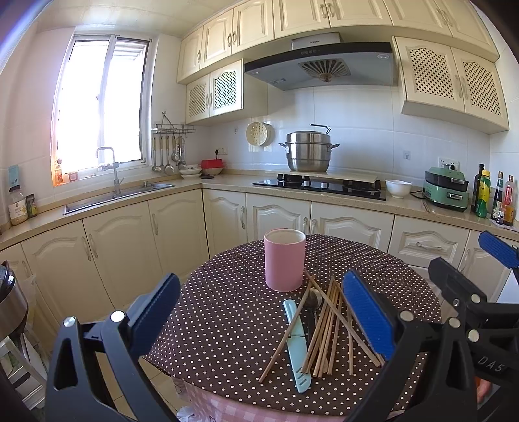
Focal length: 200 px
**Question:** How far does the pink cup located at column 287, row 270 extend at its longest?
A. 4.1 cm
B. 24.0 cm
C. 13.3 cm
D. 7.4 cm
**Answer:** C

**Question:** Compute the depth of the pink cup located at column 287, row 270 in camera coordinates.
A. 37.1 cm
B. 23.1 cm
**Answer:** A

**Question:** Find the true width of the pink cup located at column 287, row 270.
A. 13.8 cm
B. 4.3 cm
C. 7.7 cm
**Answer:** C

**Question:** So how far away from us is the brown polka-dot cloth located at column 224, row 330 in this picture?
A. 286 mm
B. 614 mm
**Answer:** A

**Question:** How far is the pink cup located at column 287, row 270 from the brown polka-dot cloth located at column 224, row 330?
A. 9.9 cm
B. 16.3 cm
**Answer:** B

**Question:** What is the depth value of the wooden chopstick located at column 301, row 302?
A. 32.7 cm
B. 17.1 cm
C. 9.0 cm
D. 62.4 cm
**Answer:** A

